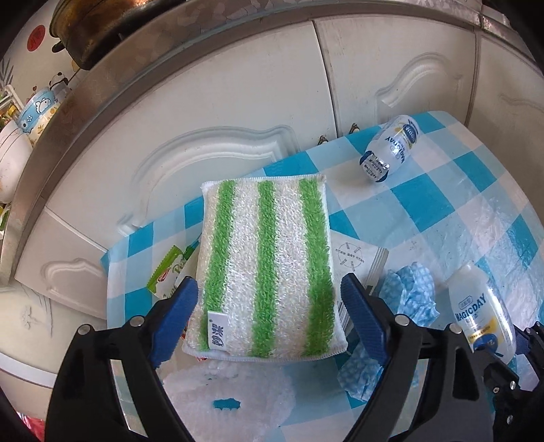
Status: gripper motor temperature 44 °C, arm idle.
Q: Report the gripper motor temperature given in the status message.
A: The gripper motor temperature is 44 °C.
Q: Along the viewing direction, how far away is the surface at x=414, y=162 (cm)? Roughly is fine.
A: 19
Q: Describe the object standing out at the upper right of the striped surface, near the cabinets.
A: It is a small cylindrical item, like a can, with a blue and white exterior.
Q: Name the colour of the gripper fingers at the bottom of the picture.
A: Black
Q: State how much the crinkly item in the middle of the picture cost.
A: Can't tell from the photo
